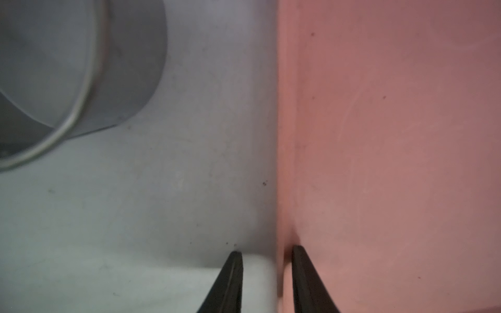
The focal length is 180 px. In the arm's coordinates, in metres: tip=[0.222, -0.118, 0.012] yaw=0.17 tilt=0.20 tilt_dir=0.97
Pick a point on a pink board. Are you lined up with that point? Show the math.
Pink board: at (390, 70)
Where the gripper would land: (254, 254)
Error right in the image ≈ 0.055 m
Error up in the image ≈ 0.087 m
Image right, in the arm's axes = (cos(yaw), sin(yaw)) = (cos(0.17), sin(0.17)) = (0.986, 0.169)
Image up, in the arm's axes = (-sin(yaw), cos(yaw)) = (-0.169, 0.986)
Move = error right × image right + error up × image up = 0.055 × (0.986, 0.169) + 0.087 × (-0.169, 0.986) = (0.040, 0.095) m
Target = tip + move = (0.222, -0.118) + (0.040, 0.095) = (0.262, -0.023) m
Distance to move = √(0.040² + 0.095²) = 0.103 m
Lined up (within 0.02 m)? 0.103 ≥ 0.02, so no
